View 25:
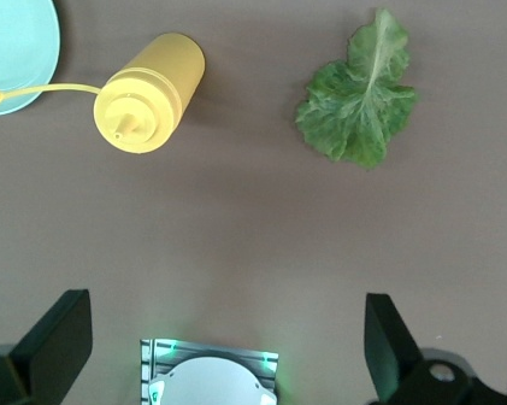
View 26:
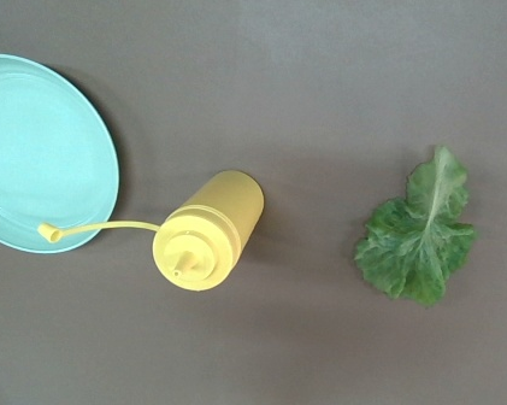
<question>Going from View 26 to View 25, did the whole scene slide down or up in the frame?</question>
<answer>up</answer>
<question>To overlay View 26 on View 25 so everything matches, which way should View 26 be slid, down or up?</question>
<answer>up</answer>
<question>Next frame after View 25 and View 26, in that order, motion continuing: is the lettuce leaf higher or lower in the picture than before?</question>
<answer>lower</answer>
